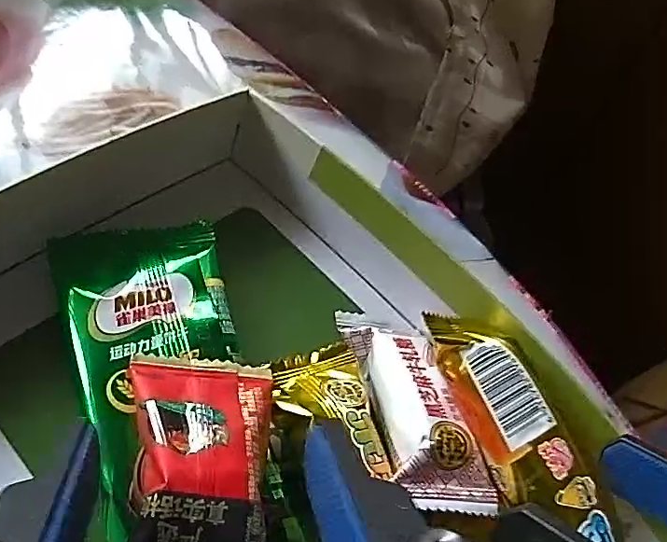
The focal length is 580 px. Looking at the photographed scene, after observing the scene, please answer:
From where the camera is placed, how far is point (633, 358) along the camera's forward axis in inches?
32.99

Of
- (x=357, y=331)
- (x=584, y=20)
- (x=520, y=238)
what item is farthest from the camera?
(x=520, y=238)

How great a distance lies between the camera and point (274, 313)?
0.189 metres

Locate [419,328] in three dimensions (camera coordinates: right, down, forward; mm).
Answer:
(31, 20, 204)

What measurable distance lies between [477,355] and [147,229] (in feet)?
0.361

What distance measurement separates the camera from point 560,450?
14.1cm

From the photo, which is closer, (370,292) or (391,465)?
(391,465)

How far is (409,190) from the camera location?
256 millimetres

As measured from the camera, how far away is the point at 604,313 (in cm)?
85.3

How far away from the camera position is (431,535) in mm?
82

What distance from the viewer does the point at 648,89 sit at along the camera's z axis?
66.1 centimetres

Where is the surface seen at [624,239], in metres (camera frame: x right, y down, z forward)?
(0.442, -0.049, 0.783)

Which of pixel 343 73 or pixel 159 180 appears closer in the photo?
pixel 159 180

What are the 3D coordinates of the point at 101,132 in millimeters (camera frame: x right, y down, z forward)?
(-92, -57, 214)

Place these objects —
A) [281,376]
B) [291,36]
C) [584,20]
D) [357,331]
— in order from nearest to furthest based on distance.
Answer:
[281,376] < [357,331] < [291,36] < [584,20]

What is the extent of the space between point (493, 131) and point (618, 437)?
43.4cm

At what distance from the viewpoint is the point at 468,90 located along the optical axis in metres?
0.550

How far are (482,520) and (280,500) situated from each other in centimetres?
5.6

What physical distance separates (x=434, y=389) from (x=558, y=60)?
0.623 meters

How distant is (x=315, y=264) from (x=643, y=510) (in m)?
0.143

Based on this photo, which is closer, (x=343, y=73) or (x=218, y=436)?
(x=218, y=436)

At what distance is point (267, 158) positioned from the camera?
212 mm

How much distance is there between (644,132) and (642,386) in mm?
378
